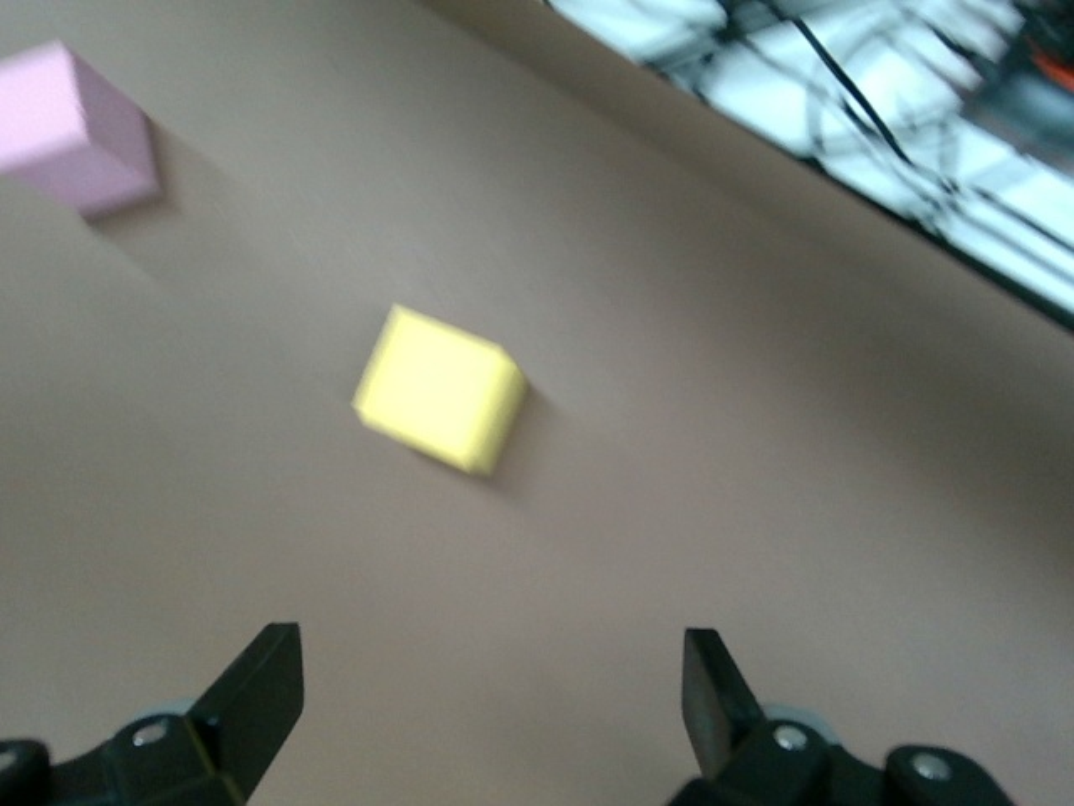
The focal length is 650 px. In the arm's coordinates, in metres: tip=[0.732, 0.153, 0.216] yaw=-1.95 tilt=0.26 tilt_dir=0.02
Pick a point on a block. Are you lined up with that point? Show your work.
Block: pixel (76, 143)
Going straight down, the gripper lands at: (558, 553)
Offset right in the image ≈ -0.271 m
Offset up in the image ≈ 0.239 m
Image right, in the arm's axes = (cos(yaw), sin(yaw)) = (cos(-1.95), sin(-1.95)) = (-0.370, -0.929)
Image up, in the arm's axes = (-sin(yaw), cos(yaw)) = (0.929, -0.370)
Move = offset right × image right + offset up × image up = -0.271 × (-0.370, -0.929) + 0.239 × (0.929, -0.370) = (0.322, 0.163) m
New position = tip + move = (0.732, 0.153) + (0.322, 0.163) = (1.054, 0.316) m
Distance to move = √(0.322² + 0.163²) = 0.361 m
Lined up (within 0.02 m)? 0.361 ≥ 0.02, so no
